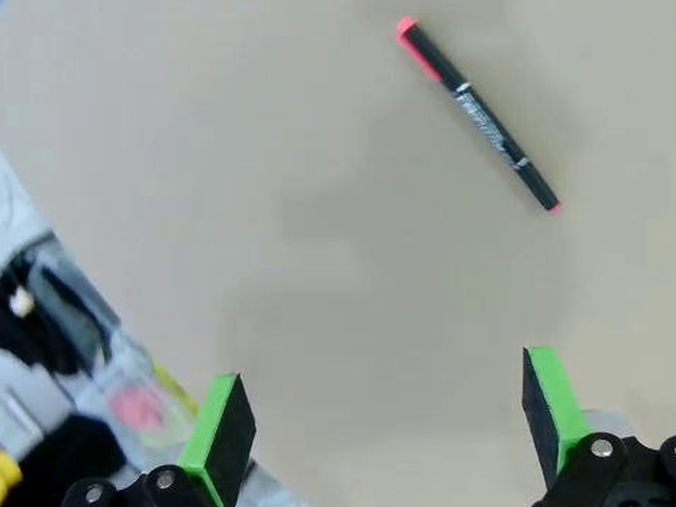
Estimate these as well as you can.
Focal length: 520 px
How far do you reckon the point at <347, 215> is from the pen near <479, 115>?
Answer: Roughly 9.9 cm
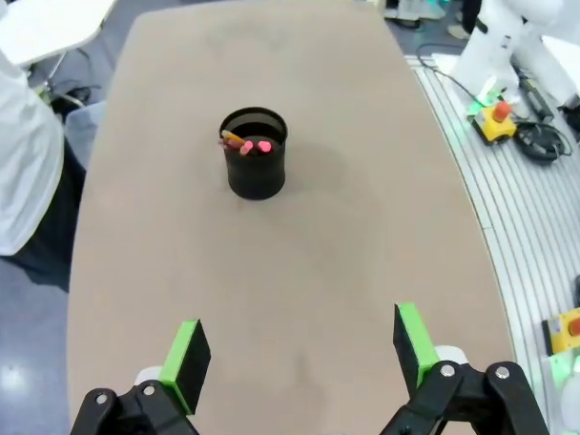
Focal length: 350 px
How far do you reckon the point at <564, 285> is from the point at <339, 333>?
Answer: Roughly 56.1 cm
